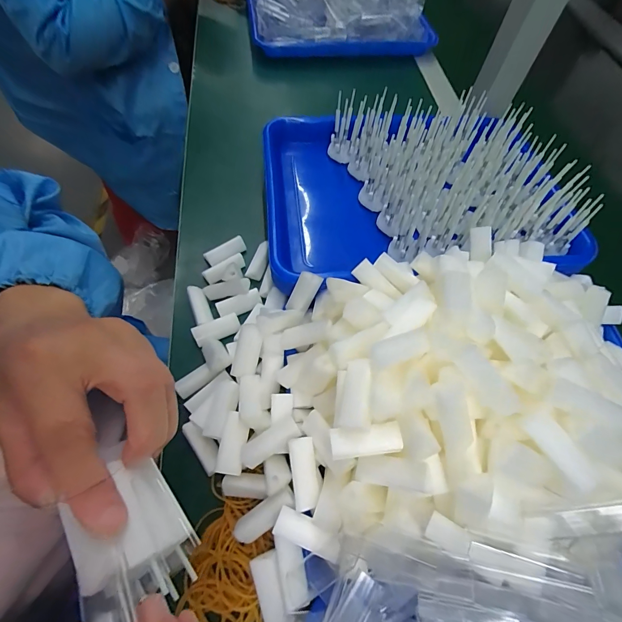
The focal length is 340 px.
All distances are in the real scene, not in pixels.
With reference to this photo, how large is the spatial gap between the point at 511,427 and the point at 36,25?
2.988ft

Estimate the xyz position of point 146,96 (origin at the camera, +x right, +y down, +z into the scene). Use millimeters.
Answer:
(-377, -493, 791)

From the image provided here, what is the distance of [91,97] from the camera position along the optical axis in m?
0.788

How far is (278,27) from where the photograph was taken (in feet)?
2.031

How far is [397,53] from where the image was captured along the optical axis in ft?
2.103

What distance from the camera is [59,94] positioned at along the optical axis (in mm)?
797

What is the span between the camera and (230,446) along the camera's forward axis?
265mm

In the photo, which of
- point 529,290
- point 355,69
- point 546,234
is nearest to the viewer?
point 529,290

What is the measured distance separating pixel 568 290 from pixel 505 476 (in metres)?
0.186

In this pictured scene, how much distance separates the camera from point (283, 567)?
230 mm

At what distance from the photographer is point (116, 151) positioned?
2.921 feet

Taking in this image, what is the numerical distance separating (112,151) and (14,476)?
0.959m

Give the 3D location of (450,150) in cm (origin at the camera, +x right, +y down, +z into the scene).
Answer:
(16.9, -19.4, 41.6)

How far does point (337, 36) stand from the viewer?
610 millimetres

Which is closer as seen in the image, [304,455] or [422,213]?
[304,455]

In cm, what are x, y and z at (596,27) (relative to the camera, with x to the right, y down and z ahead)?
(68.4, -68.0, 82.5)

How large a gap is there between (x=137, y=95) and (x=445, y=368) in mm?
911

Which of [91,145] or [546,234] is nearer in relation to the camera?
[546,234]

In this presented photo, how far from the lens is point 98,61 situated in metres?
0.687

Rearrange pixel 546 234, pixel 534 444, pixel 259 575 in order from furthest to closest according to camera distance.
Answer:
pixel 546 234 > pixel 259 575 > pixel 534 444

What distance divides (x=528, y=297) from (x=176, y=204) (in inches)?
37.86

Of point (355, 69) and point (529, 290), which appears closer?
point (529, 290)

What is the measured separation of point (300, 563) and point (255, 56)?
738 millimetres
